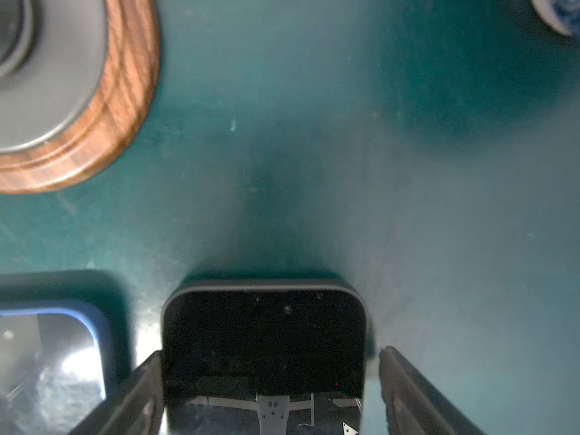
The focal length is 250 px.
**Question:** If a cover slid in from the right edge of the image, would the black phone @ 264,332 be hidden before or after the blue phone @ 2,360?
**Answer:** before

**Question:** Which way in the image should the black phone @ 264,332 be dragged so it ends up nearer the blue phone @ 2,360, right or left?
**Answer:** left

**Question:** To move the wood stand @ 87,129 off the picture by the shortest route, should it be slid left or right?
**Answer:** left

